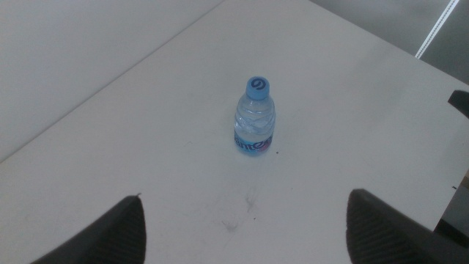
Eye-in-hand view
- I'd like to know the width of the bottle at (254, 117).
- Approx. 5.9 centimetres
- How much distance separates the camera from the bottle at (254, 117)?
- Approx. 47.7 centimetres
